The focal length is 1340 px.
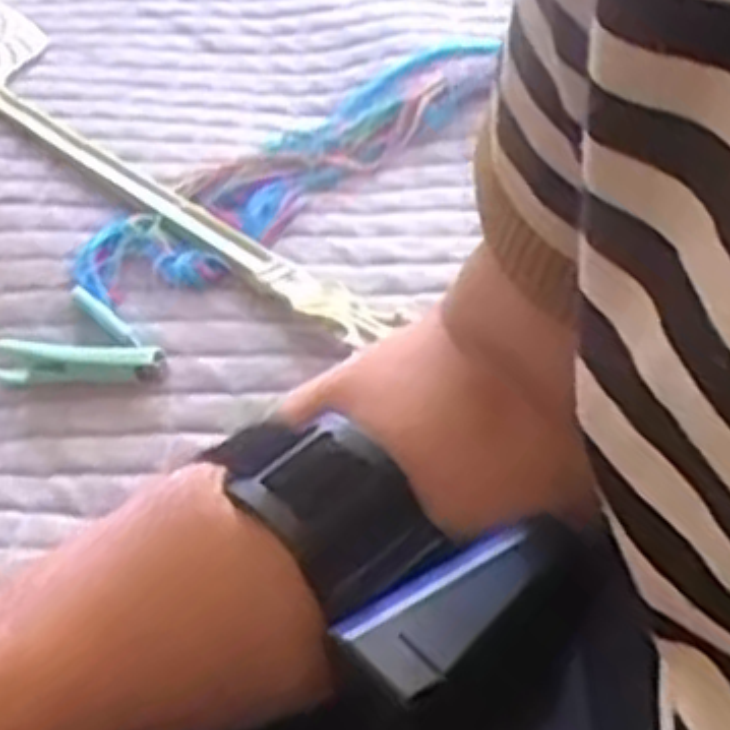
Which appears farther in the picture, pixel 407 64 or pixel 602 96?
pixel 407 64

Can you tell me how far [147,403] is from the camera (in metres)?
0.55

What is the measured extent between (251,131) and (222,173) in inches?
2.58

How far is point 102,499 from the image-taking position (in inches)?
20.18

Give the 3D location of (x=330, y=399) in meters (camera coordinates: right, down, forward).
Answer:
(-0.009, 0.009, 0.368)

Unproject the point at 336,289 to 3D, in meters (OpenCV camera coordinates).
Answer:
(-0.012, -0.032, 0.576)

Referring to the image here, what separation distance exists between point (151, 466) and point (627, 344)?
0.31 metres

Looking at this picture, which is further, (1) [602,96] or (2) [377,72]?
(2) [377,72]

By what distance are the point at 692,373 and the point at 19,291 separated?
0.45m

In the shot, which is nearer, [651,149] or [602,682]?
[651,149]

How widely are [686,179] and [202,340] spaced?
36.9 cm

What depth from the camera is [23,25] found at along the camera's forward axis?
2.836ft

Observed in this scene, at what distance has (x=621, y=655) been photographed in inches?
12.06

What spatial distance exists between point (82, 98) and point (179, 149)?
0.09m

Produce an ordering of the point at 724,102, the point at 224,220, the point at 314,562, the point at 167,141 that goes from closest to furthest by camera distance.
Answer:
the point at 724,102
the point at 314,562
the point at 224,220
the point at 167,141

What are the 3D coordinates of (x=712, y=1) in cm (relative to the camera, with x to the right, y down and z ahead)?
(5.7, -6.0, 21.5)

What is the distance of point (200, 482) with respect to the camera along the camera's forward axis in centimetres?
34.8

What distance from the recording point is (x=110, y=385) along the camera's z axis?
1.825 feet

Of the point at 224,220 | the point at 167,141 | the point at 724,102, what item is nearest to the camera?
the point at 724,102

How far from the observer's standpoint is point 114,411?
54.7 centimetres

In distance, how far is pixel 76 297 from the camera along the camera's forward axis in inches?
23.87

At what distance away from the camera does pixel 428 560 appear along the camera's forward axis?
33.9 centimetres

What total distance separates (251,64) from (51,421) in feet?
1.07
